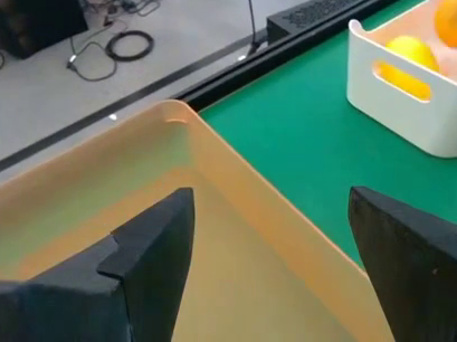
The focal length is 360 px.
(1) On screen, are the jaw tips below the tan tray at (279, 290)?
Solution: No.
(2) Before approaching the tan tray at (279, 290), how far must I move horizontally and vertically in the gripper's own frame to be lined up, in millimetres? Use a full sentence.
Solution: To center the tan tray at (279, 290) on the tool axis, the gripper moves 19 mm right and 123 mm down.
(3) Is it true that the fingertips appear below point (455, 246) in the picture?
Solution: No.
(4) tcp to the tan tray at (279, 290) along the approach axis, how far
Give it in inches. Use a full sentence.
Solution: Measured along the approach axis, the fingertips are short of the tan tray at (279, 290) by 4.0 in.
